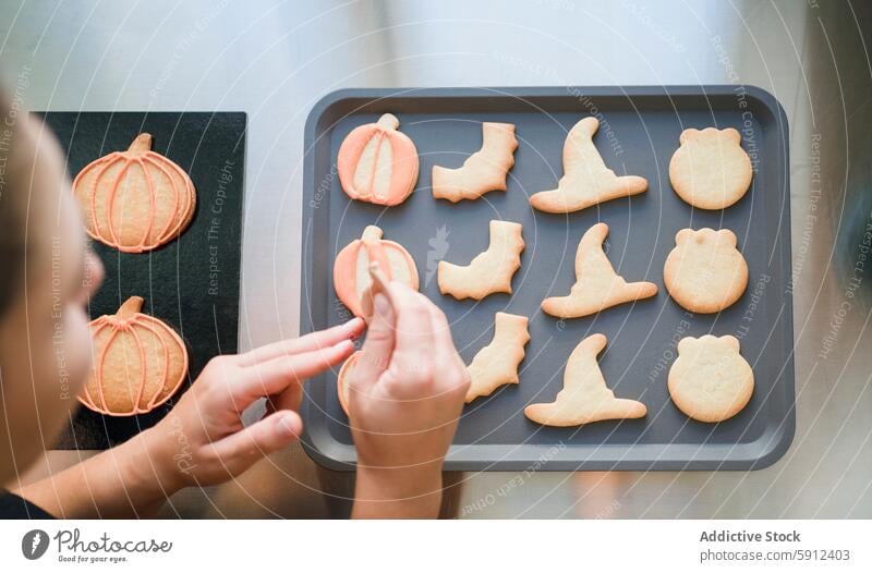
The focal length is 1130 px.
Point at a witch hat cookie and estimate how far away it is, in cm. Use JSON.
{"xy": [584, 392], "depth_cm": 87.8}
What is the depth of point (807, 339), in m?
0.899
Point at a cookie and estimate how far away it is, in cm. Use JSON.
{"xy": [135, 198], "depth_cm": 90.0}
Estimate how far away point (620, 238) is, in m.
0.901
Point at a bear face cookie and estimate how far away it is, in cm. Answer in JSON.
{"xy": [711, 378], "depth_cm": 87.5}
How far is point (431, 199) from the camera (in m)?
0.908
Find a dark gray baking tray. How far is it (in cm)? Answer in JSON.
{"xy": [549, 268], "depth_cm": 89.8}
